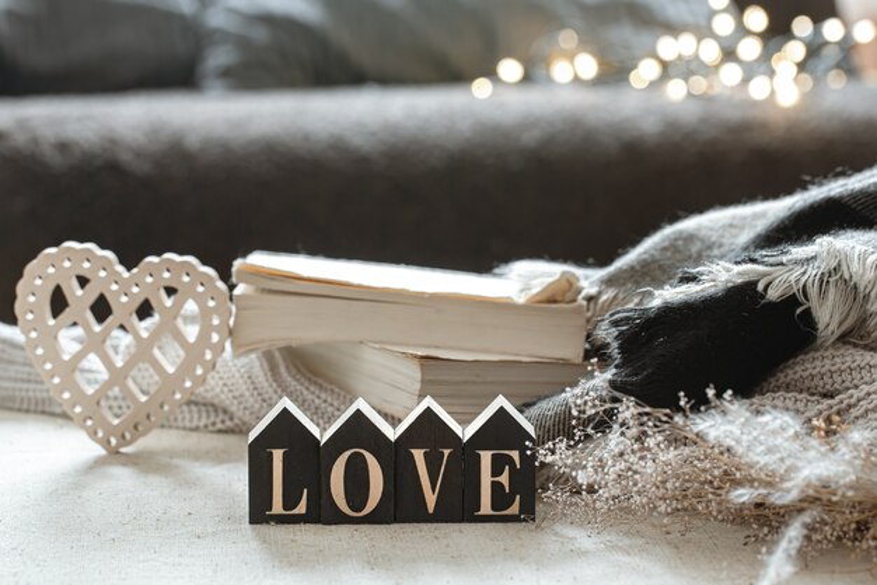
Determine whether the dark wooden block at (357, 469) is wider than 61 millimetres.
no
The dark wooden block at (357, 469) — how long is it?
about 58 millimetres
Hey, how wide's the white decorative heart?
about 110 millimetres
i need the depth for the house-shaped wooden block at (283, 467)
about 833 millimetres
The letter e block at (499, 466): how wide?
about 34 millimetres
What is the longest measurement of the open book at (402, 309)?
about 185 millimetres
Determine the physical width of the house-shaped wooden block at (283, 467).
about 33 millimetres
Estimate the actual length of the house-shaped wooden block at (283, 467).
about 59 millimetres
